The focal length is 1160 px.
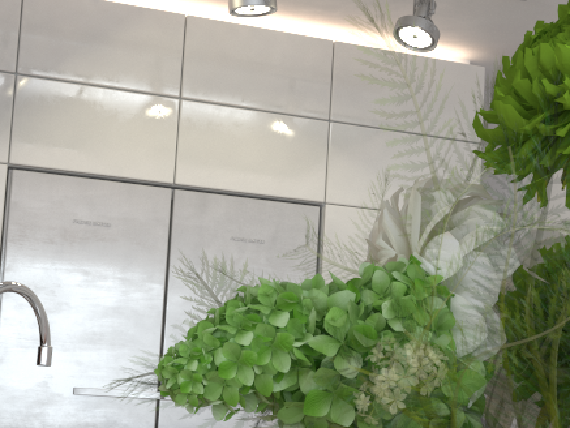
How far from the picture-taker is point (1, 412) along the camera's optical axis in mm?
3797

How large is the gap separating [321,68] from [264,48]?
229 millimetres

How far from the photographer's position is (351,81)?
4.36 m

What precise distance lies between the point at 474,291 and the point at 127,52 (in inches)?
154

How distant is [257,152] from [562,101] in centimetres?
391

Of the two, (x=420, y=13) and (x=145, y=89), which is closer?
(x=420, y=13)

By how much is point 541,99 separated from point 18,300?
3702 mm

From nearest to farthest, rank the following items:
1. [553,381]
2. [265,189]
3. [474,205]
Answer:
[553,381]
[474,205]
[265,189]

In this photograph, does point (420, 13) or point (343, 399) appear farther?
point (420, 13)

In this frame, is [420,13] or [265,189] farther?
[265,189]

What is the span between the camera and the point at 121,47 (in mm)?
4101

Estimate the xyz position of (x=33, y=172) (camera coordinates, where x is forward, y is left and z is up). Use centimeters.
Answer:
(395, 85, 14)

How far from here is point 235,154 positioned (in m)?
4.17

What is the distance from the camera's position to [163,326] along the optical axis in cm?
403

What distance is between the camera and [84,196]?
3.99 meters

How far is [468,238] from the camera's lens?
326mm

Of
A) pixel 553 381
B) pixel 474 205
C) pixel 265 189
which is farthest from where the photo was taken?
pixel 265 189

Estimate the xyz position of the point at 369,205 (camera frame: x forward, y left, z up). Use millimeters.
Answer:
(4312, -316, 31)

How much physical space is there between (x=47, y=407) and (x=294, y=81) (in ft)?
4.81

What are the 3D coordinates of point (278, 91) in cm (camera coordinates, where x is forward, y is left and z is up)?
(426, 2, 44)

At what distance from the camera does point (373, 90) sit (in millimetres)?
4385

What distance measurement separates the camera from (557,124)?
12.0 inches

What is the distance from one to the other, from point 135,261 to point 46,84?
0.67 meters
